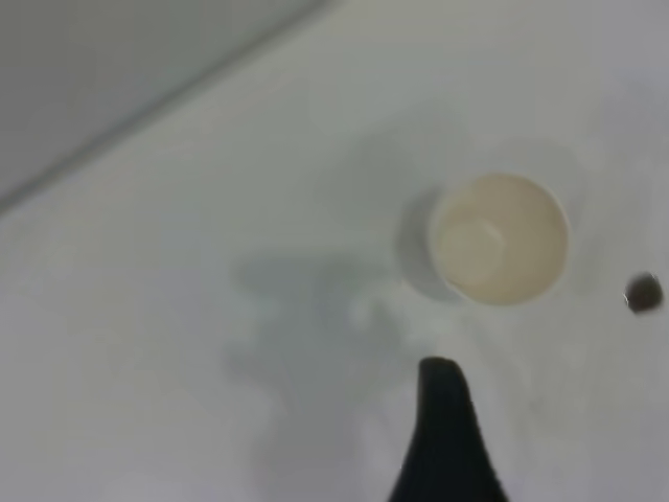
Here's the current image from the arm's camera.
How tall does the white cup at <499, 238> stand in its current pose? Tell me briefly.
The white cup at <499, 238> stands 5 centimetres high.
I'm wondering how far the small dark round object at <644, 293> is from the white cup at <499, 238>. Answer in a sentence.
The actual distance between the white cup at <499, 238> and the small dark round object at <644, 293> is close to 13 centimetres.
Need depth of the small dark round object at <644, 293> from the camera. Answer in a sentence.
Relative to the camera, the small dark round object at <644, 293> sits at a depth of 53 centimetres.
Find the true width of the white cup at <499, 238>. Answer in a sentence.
A grasp on the white cup at <499, 238> requires a jaw opening of about 11 centimetres.
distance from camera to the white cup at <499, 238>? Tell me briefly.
The white cup at <499, 238> sits 53 centimetres from the camera.
